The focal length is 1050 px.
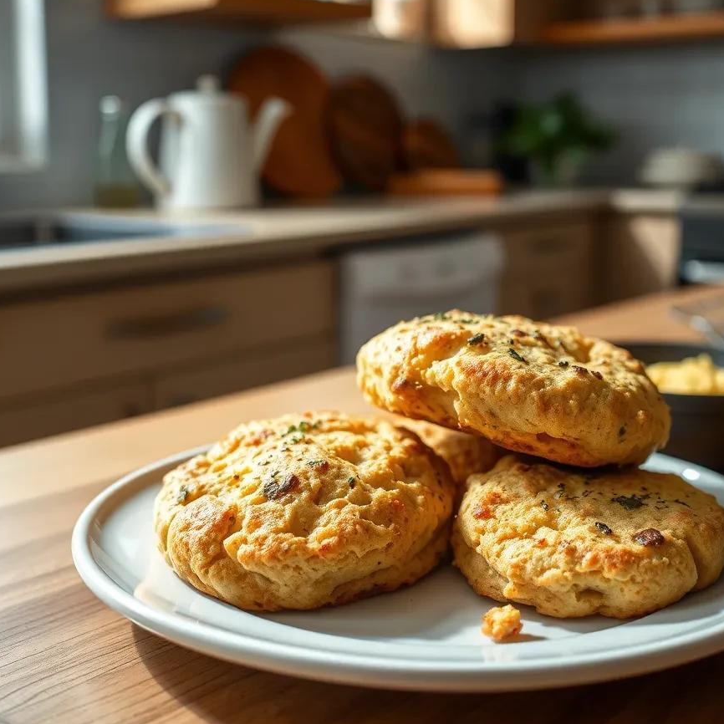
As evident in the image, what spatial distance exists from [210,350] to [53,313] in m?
0.37

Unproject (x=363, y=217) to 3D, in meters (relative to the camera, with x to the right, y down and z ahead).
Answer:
(0.00, -0.34, 2.49)

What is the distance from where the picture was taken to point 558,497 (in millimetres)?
550

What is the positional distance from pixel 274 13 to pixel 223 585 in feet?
7.99

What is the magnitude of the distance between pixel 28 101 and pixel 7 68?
9cm

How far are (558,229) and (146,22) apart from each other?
1.32 meters

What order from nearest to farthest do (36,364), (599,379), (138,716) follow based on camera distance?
(138,716) → (599,379) → (36,364)

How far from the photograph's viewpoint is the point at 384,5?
3.64 metres

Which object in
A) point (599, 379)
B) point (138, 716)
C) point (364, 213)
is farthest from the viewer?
point (364, 213)

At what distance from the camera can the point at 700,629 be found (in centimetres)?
47

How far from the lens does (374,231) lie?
2.39 meters

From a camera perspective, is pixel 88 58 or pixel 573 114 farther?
pixel 573 114

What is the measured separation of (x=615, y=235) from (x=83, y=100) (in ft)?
5.52

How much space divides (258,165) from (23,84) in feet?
2.07

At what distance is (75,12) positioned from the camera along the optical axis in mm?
2645

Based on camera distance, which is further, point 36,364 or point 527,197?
point 527,197

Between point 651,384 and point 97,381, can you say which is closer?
point 651,384

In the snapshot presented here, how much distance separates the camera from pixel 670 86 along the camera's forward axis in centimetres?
384

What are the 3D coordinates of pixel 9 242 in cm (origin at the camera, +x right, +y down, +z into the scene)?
(-84, -28, 248)

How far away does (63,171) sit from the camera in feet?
8.91

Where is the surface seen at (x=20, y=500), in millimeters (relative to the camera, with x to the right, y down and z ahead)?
(-241, 98, 736)

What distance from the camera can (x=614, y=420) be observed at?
0.54 m

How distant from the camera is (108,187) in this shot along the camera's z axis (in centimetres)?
274
